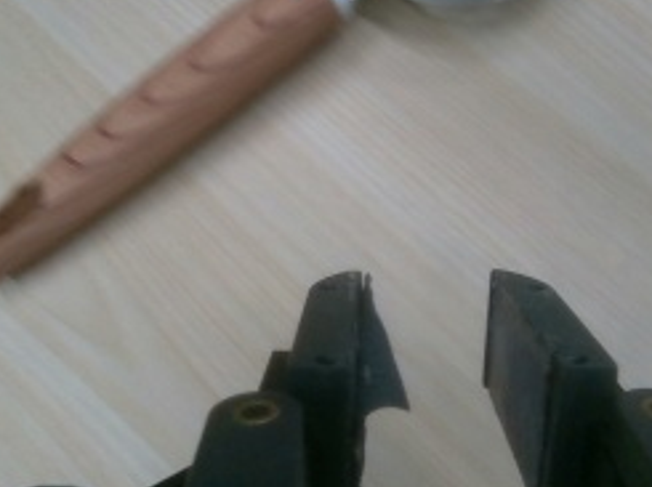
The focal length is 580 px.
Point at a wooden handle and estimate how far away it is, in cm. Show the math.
Location: (155, 123)
Endpoints: (125, 95), (174, 159)
Apparent size = √((174 − 125)² + (159 − 95)²) = 81 px
True size ≈ 2.0 cm
Distance = focal length × true size / apparent size = 580 × 2.0 / 81 = 14.3 cm
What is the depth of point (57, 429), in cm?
15.6
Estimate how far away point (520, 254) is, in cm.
15.3
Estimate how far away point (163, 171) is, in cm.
16.6
